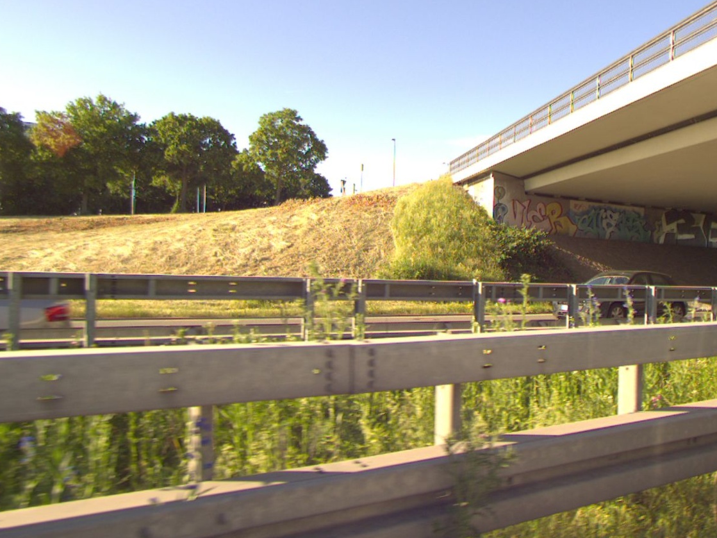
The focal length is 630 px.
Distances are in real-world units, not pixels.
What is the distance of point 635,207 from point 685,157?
18.9m

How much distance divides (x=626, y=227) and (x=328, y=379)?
42672 mm

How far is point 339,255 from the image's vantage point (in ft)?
91.3

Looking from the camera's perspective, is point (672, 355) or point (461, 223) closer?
point (672, 355)

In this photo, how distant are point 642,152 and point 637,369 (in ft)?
72.6

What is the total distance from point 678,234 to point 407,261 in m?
27.4

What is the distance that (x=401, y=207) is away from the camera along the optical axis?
109 ft

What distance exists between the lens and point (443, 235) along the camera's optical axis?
30747 millimetres

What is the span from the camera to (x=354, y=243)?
29075mm

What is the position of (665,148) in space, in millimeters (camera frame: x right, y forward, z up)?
(10736, 21787, 4043)

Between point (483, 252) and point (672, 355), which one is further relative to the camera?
point (483, 252)

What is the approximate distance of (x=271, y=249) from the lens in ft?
91.5

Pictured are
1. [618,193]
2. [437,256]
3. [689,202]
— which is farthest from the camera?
[689,202]

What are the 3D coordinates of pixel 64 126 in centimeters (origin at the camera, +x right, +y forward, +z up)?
(-3218, 7023, 1501)

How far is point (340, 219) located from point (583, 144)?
12369mm

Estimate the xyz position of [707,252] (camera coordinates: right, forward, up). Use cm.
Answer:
(2390, 4253, 105)

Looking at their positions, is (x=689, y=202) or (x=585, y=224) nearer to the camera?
(x=585, y=224)

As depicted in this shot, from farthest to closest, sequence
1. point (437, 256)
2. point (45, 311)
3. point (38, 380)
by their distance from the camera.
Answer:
point (437, 256)
point (45, 311)
point (38, 380)

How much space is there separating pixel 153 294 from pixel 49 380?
91 cm

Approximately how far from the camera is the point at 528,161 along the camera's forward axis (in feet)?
104

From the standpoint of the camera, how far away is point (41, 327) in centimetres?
474

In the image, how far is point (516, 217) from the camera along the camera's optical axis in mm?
35950

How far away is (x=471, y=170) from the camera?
36.9 meters
